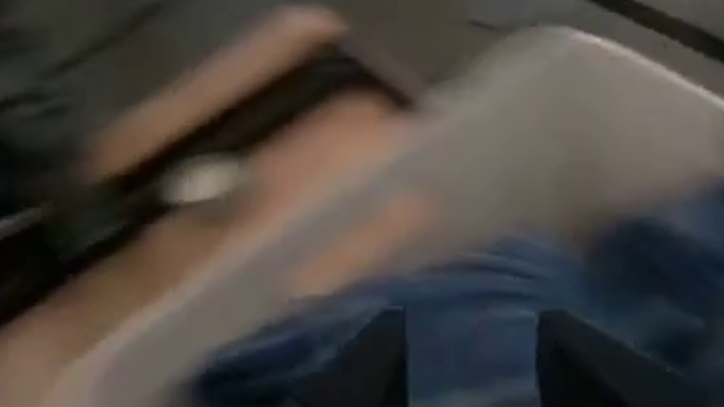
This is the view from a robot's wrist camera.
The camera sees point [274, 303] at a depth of 32.7 centimeters.
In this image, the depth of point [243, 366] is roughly 33.1 centimeters.
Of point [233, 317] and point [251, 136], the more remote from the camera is point [251, 136].
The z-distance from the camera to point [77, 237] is 65.1 centimeters.
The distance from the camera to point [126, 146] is 70.4 centimeters.
